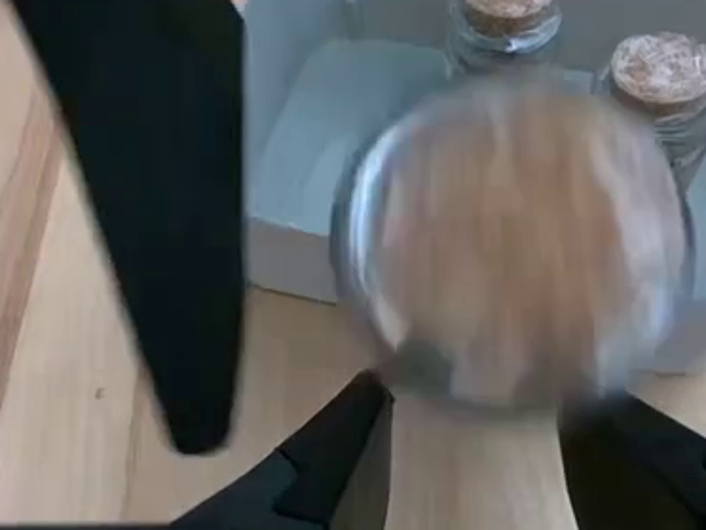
Euclidean distance to the small round jar at (x=501, y=8) from fingertips (millimetres) ... 133
